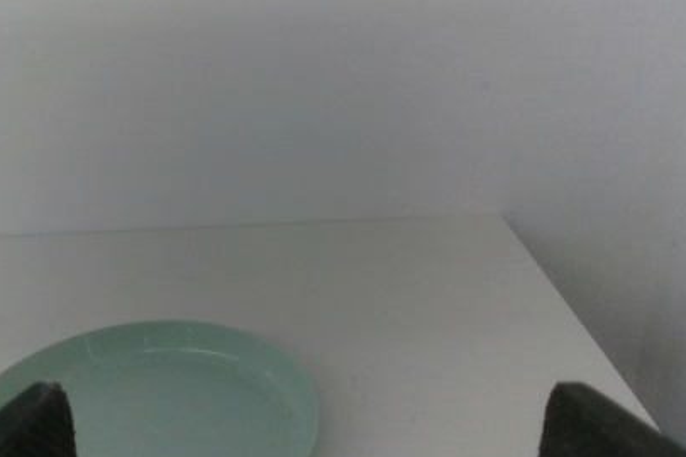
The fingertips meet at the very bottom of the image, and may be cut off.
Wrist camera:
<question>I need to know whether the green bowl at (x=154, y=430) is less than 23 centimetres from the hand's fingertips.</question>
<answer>no</answer>
